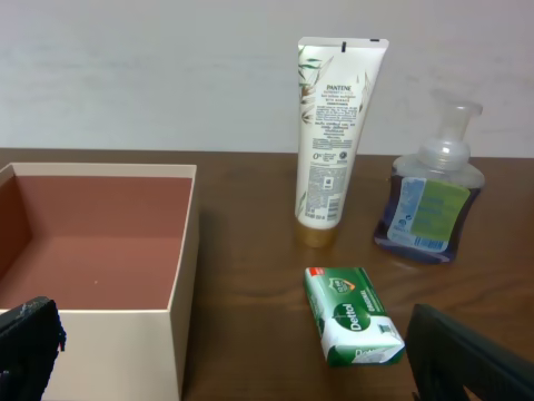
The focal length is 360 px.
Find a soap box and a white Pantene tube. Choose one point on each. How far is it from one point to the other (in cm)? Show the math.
Soap box: at (361, 340), depth ≈ 26.2 cm
White Pantene tube: at (338, 61), depth ≈ 31.5 cm
Offset across the image ≈ 22.3 cm
Depth offset = 31.5 − 26.2 = 5.3 cm
Straight-line distance = √(offset across the image² + depth offset²) = √(22.3² + 5.3²) = 22.9 cm
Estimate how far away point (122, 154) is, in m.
0.608
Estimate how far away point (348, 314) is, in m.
0.280
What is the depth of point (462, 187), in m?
0.326
